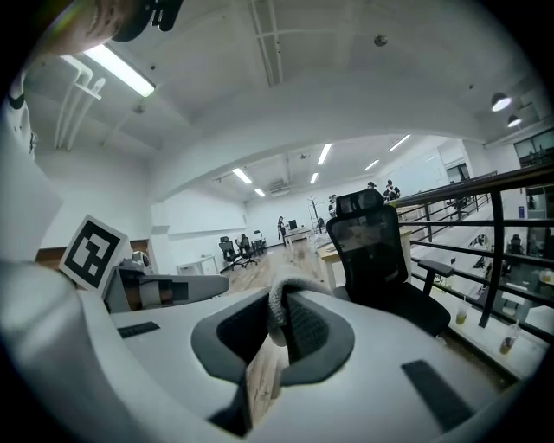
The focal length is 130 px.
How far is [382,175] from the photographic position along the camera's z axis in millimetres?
4564

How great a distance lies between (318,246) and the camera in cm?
120.1

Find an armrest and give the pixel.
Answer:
[436, 269]

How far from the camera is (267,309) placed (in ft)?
0.297

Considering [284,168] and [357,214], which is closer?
[357,214]

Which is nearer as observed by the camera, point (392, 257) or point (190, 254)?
point (392, 257)

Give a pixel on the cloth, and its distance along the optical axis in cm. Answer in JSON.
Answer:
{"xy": [279, 307], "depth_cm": 8.8}

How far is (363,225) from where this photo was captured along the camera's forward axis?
794 millimetres

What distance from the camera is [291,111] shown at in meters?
1.591

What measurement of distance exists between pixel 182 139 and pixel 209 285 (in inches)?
109.41

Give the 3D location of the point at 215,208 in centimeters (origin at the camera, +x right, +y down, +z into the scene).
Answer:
(-213.2, -47.3, 411.0)

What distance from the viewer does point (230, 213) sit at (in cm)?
500.2

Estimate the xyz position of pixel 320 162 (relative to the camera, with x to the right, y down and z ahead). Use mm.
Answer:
(1388, -2007, 3956)

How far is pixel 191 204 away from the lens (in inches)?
122.22

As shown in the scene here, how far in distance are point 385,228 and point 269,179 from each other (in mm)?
4762

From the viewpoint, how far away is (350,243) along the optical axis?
796 millimetres

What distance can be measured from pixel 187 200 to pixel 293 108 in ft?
10.402

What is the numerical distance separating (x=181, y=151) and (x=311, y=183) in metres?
4.451

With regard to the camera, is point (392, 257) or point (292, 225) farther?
point (292, 225)

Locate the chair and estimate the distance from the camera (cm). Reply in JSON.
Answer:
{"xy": [372, 251], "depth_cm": 73.4}
